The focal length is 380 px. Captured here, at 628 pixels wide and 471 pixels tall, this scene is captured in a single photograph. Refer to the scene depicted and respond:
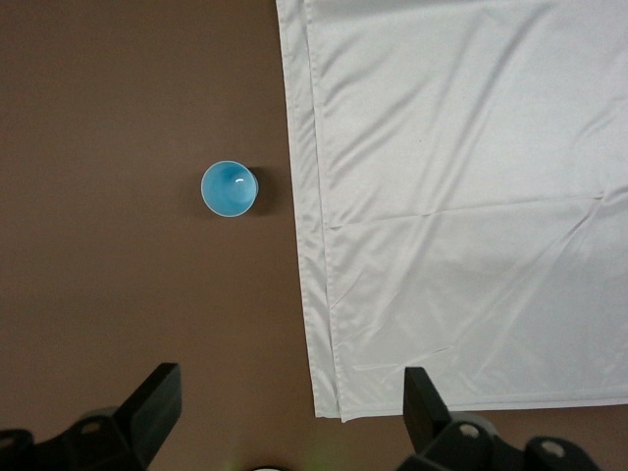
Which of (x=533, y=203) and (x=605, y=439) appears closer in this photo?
(x=533, y=203)

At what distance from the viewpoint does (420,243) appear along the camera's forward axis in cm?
61.4

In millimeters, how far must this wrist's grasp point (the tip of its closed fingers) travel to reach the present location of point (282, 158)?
473

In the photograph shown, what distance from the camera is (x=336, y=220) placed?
60.9 cm

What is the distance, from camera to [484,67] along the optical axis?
0.57m

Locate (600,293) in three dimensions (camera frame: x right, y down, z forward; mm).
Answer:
(468, 90, 623)

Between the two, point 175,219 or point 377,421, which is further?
point 377,421

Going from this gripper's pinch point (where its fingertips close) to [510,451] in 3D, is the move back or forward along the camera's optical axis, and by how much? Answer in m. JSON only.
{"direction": "back", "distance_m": 0.061}

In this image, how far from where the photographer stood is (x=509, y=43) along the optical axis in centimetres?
56.1

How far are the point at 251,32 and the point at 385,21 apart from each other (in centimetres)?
19.9

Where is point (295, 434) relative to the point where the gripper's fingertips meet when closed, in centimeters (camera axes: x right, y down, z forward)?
(-2.8, 28.5, 51.1)

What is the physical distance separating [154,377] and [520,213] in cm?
61.1

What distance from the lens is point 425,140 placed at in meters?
0.59

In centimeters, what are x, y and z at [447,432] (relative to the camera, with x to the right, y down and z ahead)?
(3.6, 5.3, 10.5)

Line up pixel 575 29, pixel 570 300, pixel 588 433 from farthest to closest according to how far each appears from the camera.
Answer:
pixel 588 433 → pixel 570 300 → pixel 575 29

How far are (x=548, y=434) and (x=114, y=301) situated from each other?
2.592 feet

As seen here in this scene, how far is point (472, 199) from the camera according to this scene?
601 millimetres

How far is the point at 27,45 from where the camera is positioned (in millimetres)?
569

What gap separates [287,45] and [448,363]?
1.890ft

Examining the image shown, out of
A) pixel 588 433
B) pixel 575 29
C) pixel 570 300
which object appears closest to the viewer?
pixel 575 29

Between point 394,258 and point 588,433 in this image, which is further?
point 588,433

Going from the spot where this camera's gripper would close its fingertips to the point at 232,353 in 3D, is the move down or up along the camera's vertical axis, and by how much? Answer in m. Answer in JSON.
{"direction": "down", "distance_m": 0.133}

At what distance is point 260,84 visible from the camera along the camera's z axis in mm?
577

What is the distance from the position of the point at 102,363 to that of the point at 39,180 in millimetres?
323

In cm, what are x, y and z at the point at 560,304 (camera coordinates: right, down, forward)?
(40.5, 10.8, 62.7)

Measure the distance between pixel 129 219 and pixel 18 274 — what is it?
215mm

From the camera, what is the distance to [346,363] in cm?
65.0
